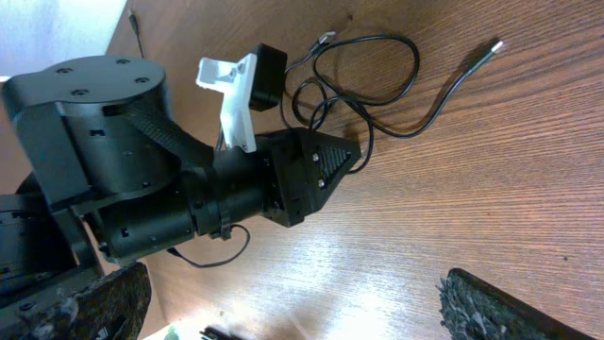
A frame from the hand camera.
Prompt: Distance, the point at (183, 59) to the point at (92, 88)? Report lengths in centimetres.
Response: 42.1 cm

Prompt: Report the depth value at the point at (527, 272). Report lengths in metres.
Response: 0.220 m

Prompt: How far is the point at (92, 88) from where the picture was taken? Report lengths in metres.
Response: 0.141 m

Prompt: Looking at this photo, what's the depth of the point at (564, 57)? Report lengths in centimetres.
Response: 18.2 cm

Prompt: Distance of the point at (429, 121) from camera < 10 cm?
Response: no

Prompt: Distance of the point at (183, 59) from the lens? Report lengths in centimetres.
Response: 52.0 cm

